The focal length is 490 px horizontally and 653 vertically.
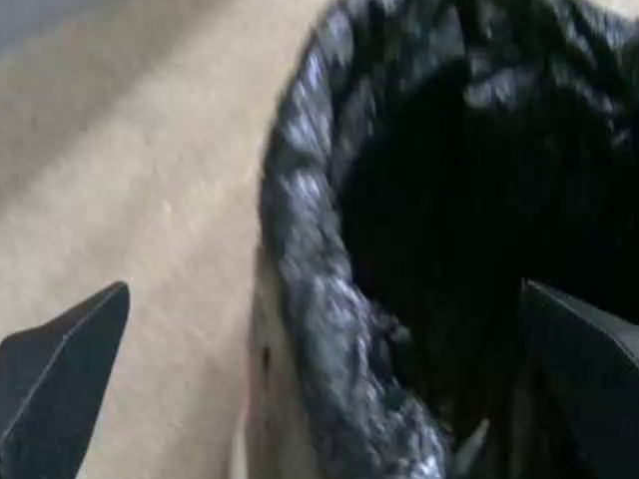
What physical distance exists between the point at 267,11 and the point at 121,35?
0.599 feet

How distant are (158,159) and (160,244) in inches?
2.97

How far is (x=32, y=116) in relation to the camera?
0.446m

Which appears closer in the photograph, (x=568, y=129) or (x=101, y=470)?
(x=568, y=129)

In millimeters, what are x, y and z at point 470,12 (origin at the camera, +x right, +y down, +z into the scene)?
(72, -81, 248)

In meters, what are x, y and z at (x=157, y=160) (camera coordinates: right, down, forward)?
(-0.160, -0.058, 0.474)

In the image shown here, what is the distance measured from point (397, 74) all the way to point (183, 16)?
407 millimetres

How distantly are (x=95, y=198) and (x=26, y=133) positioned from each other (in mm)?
80

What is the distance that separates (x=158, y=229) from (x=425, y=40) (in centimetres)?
28.9

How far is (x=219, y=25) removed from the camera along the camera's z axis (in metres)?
0.585

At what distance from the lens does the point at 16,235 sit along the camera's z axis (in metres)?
0.393

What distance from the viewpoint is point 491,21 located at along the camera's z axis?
25.2 cm

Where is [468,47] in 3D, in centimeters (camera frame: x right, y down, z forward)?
(7.3, -7.1, 25.5)

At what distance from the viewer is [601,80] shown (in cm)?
26.3

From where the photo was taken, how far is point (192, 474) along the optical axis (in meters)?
0.359

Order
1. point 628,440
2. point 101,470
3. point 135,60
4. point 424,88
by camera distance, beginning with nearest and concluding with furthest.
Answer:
point 628,440 < point 424,88 < point 101,470 < point 135,60

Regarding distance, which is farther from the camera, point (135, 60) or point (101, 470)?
point (135, 60)

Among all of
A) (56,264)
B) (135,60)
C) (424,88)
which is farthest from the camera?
(135,60)

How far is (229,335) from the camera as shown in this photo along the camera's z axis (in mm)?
420

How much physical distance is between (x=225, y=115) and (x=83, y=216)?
173 millimetres

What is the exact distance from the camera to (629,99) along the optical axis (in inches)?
10.33

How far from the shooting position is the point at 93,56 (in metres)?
0.501

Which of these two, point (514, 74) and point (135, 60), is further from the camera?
point (135, 60)
